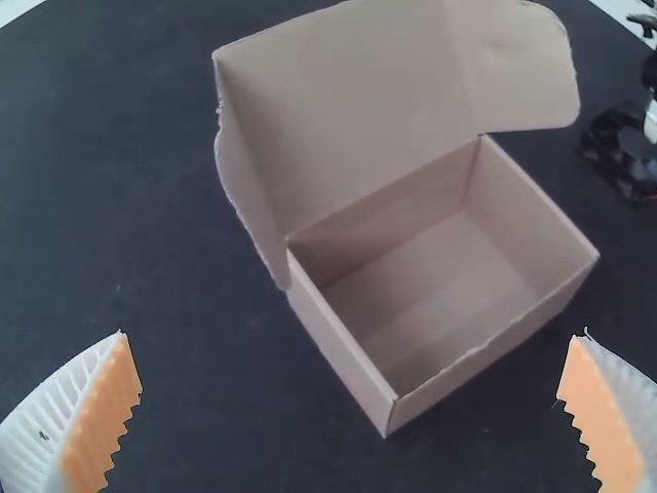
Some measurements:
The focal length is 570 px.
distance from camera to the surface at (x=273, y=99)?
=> The surface at (x=273, y=99) sits about 31.5 centimeters away.
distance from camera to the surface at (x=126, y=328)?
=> The surface at (x=126, y=328) sits about 41.8 centimeters away.
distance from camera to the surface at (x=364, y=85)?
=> The surface at (x=364, y=85) sits about 34.3 centimeters away.
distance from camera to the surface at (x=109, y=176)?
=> The surface at (x=109, y=176) sits about 49.8 centimeters away.
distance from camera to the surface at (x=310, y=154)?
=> The surface at (x=310, y=154) sits about 34.3 centimeters away.
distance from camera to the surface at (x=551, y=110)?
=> The surface at (x=551, y=110) sits about 35.5 centimeters away.
